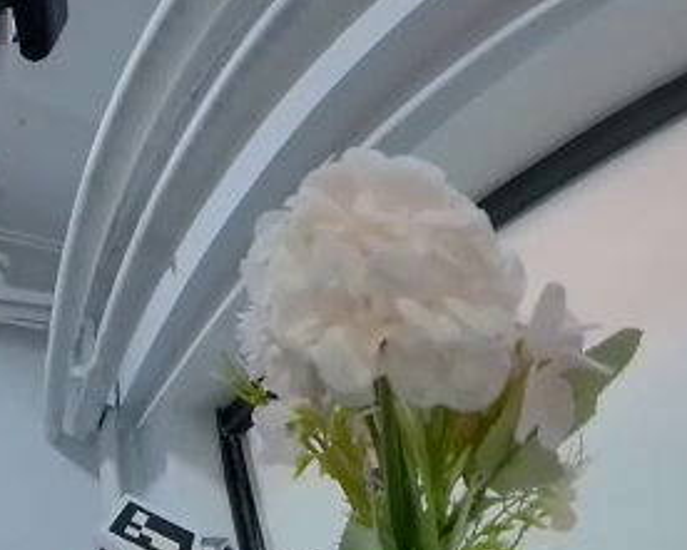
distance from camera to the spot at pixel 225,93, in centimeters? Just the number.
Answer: 88.2
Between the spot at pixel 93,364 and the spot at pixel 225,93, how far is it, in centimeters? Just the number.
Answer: 137.8
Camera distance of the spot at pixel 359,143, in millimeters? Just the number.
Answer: 1029
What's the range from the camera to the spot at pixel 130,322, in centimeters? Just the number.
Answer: 141.8
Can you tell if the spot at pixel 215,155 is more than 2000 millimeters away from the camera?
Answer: No
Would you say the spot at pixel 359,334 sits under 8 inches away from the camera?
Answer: Yes
